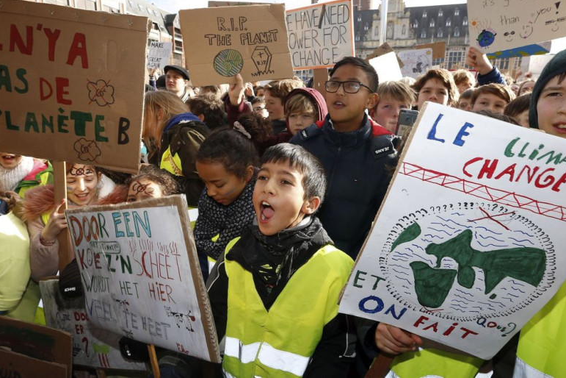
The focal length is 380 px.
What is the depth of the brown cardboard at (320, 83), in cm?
417.2
